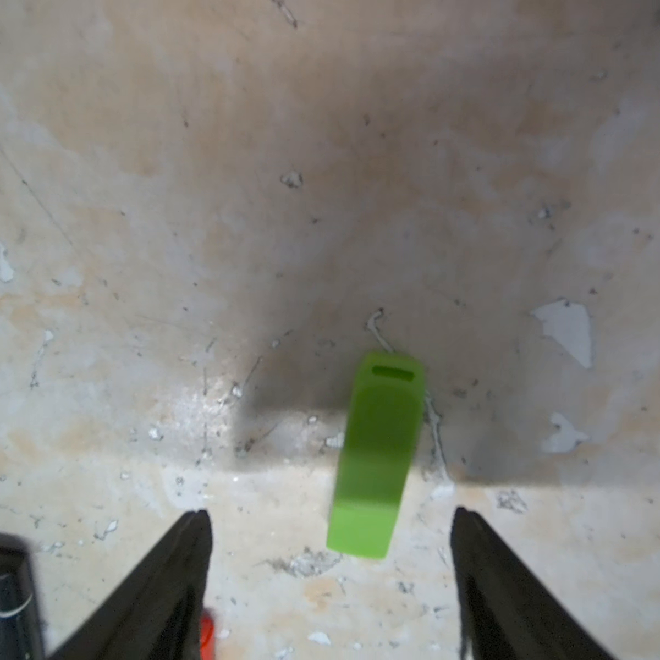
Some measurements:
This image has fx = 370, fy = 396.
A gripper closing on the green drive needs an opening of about 1.8 centimeters.
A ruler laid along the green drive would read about 5.2 centimeters.
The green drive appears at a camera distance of 9.3 centimeters.
